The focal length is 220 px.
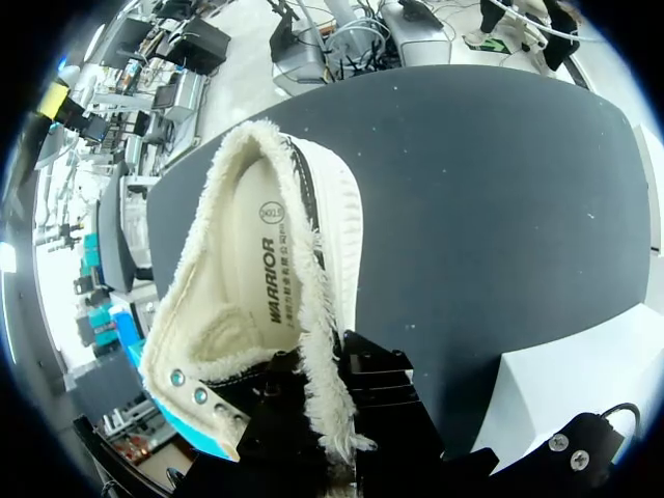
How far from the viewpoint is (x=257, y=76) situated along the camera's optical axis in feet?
3.541

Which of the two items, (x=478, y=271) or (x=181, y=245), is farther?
(x=181, y=245)

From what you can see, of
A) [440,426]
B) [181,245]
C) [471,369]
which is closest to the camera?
[471,369]

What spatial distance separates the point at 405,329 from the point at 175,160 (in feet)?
7.065

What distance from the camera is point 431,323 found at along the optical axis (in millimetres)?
229

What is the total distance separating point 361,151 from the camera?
9.01 inches

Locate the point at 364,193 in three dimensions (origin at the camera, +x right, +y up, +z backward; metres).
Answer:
(0.030, 0.067, -0.234)

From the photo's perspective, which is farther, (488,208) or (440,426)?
(440,426)

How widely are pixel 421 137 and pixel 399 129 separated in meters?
0.026

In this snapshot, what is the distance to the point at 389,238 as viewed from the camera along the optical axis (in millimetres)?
233

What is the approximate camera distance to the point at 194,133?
4.166ft

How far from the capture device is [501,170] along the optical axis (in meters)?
0.176

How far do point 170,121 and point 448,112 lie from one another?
2.242m

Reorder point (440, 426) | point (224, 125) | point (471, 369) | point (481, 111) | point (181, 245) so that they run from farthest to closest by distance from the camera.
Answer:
point (224, 125) > point (181, 245) > point (440, 426) > point (471, 369) > point (481, 111)

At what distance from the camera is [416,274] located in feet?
0.748

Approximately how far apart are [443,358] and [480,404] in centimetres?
11.9

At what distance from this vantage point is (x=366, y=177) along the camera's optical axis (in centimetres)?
23.2

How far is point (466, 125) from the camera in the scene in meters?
0.181

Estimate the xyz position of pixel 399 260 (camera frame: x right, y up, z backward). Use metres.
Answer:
(0.068, -0.007, -0.232)

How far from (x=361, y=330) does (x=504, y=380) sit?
20.3 centimetres

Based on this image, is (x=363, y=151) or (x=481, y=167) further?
(x=363, y=151)

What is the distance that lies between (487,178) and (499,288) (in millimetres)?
121

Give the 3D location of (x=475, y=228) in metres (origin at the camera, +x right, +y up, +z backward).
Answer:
(0.145, 0.027, -0.197)
